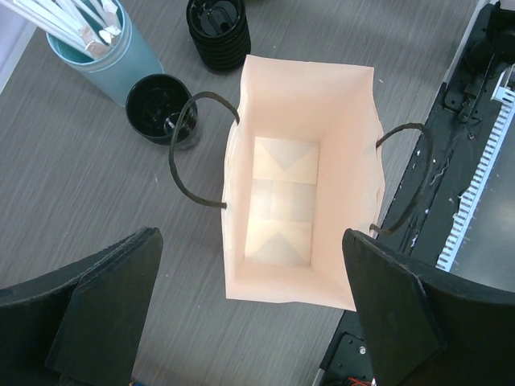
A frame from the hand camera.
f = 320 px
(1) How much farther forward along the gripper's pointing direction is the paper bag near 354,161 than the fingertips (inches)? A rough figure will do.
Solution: 6
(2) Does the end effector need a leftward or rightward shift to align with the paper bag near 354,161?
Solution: right
